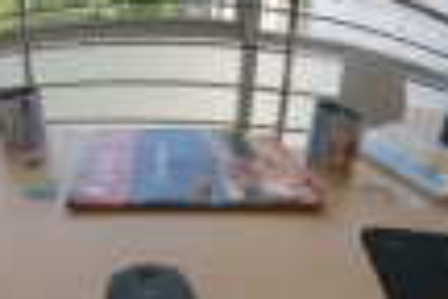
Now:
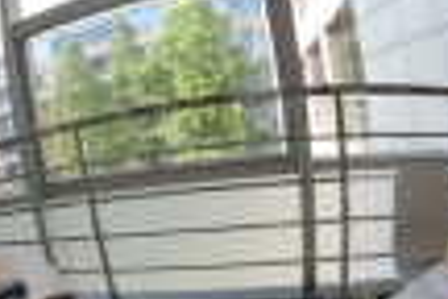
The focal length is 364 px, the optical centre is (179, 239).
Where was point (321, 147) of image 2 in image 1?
[270, 20]
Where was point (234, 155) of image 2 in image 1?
[180, 14]
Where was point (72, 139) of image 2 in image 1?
out of view
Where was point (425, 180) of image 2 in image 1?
[374, 67]
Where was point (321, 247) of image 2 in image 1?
[257, 113]
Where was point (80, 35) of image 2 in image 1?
out of view
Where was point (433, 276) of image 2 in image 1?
[396, 127]
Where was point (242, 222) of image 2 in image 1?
[179, 79]
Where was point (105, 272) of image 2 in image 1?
hidden
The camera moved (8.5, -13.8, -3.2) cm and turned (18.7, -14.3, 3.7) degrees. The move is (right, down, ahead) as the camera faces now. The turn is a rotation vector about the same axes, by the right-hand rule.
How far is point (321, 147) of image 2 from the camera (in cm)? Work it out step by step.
In image 1: (270, 20)
Lens distortion: too large to triangulate
Depth ≈ 162.2 cm
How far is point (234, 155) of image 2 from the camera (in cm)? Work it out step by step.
In image 1: (180, 14)
Lens distortion: too large to triangulate
Depth ≈ 175.2 cm
